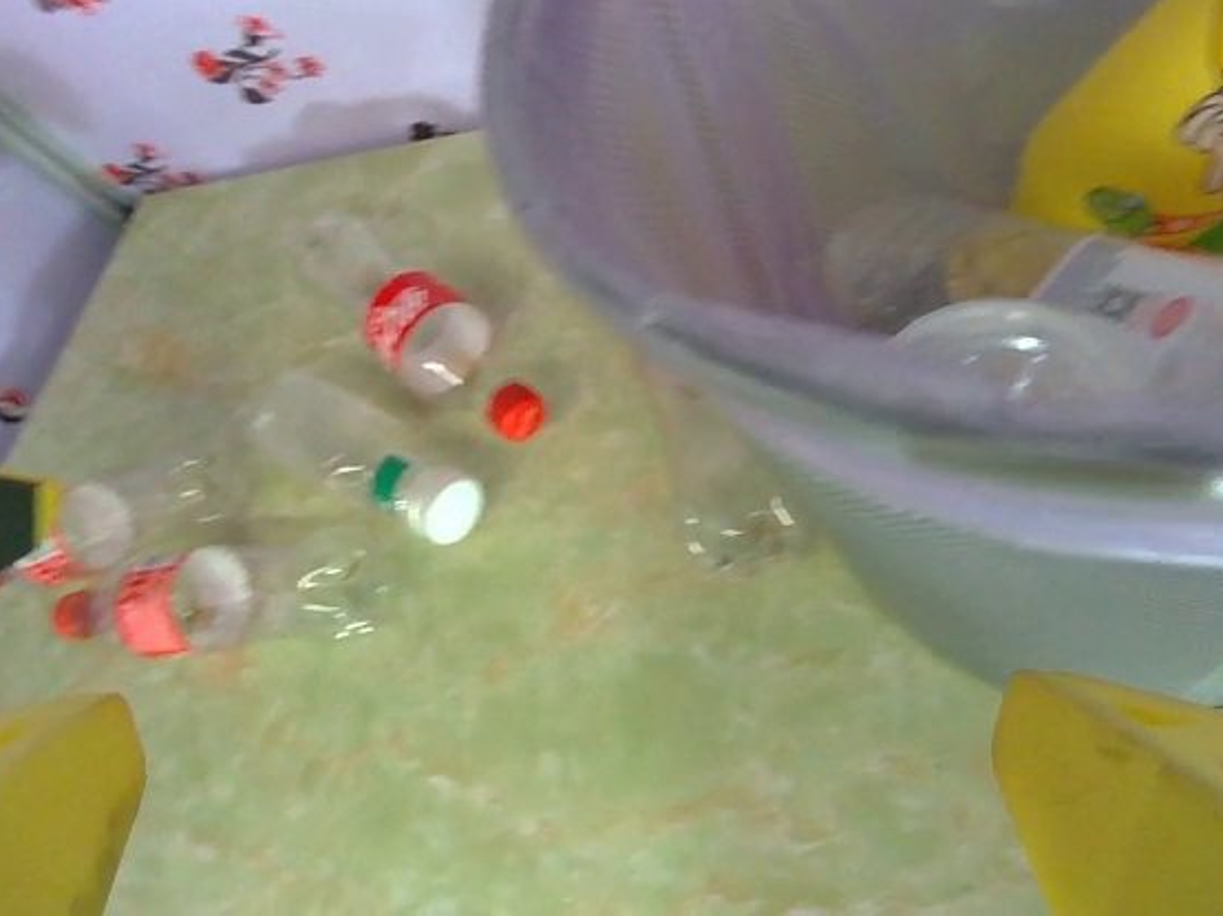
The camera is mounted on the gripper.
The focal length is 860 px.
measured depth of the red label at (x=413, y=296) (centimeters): 50.8
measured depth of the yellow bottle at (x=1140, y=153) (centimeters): 26.3
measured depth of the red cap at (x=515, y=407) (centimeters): 46.1
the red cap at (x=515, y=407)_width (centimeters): 3.0
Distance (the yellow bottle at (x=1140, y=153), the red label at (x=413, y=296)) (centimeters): 35.9
